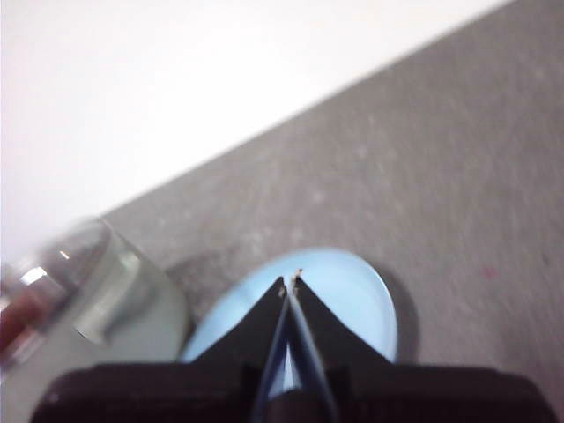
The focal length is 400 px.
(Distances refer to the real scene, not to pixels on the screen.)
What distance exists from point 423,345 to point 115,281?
246 millimetres

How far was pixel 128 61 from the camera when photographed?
79.0 cm

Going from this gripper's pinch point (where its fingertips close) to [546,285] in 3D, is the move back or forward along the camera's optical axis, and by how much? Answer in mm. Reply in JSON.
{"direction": "forward", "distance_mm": 125}

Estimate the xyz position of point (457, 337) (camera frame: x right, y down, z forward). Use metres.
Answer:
(0.112, 0.085, 0.266)

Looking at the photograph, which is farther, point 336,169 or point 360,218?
point 336,169

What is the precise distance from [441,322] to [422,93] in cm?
38.5

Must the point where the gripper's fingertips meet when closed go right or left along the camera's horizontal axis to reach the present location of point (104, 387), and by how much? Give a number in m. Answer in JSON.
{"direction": "left", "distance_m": 0.024}

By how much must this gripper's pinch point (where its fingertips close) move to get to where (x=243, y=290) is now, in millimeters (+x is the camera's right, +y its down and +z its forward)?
(-45, 55, 264)

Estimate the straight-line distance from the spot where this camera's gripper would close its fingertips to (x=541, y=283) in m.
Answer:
0.211

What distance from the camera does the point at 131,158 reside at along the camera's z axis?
927 millimetres

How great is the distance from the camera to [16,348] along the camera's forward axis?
0.916 feet

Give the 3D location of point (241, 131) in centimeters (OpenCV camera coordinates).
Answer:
(-10.3, -16.9, 85.2)

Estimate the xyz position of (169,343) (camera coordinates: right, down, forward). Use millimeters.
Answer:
(-108, 120, 360)

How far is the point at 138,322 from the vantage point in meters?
0.334

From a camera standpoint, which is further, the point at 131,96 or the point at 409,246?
the point at 131,96

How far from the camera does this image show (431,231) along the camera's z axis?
35.1 cm

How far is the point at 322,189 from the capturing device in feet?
1.681

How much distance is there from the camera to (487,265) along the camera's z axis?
0.294 meters

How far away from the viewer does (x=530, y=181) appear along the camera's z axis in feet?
1.092

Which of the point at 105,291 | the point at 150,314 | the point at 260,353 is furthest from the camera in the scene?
the point at 150,314

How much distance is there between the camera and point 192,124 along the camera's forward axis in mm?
857

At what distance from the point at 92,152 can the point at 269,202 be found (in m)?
0.575

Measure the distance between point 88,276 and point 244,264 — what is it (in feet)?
0.616

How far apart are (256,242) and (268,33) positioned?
0.429 m

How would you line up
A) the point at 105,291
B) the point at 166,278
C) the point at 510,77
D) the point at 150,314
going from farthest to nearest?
the point at 510,77 > the point at 166,278 > the point at 150,314 > the point at 105,291

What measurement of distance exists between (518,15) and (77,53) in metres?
0.787

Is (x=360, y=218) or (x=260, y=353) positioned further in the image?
(x=360, y=218)
